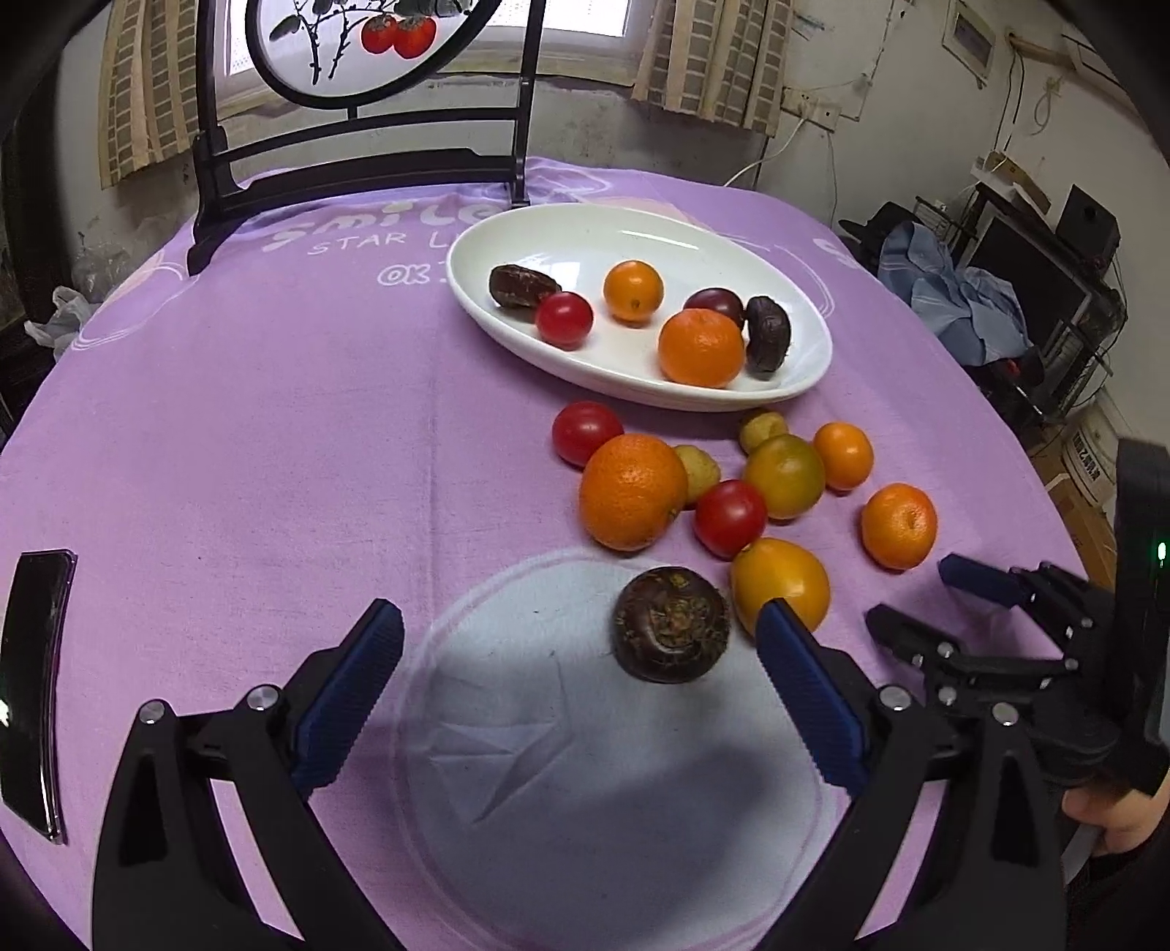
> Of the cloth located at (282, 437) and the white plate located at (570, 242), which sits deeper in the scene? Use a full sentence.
Between the white plate located at (570, 242) and the cloth located at (282, 437), the one that lies farther from the camera is the white plate.
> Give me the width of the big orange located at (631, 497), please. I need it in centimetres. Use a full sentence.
The true width of the big orange located at (631, 497) is 3.6 centimetres.
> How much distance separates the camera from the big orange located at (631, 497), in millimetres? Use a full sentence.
Relative to the camera, the big orange located at (631, 497) sits at a depth of 151 millimetres.
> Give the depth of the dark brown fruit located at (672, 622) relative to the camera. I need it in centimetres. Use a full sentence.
The depth of the dark brown fruit located at (672, 622) is 13.9 centimetres.
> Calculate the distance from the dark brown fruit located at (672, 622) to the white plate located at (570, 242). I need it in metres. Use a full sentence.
The straight-line distance between the dark brown fruit located at (672, 622) and the white plate located at (570, 242) is 0.300 metres.
